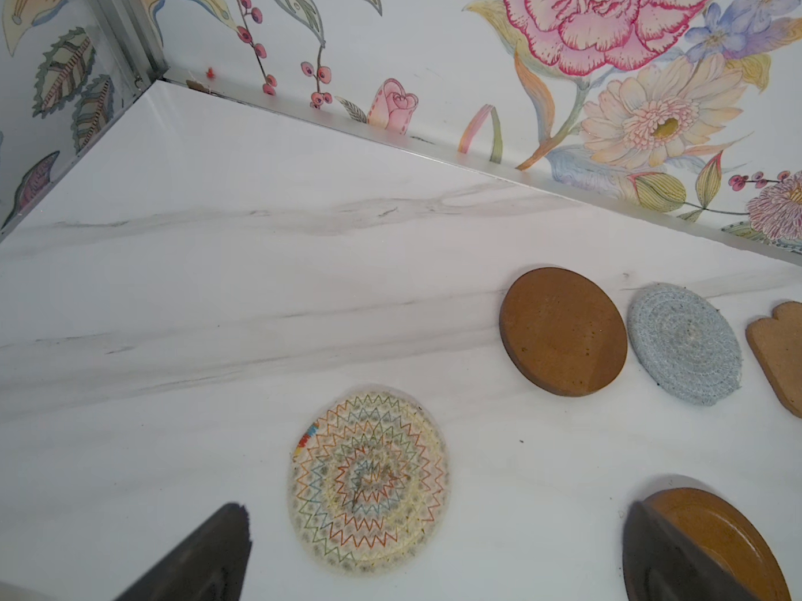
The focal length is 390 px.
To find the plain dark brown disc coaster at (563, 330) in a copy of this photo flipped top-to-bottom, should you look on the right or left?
right
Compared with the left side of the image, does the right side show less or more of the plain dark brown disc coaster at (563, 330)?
more
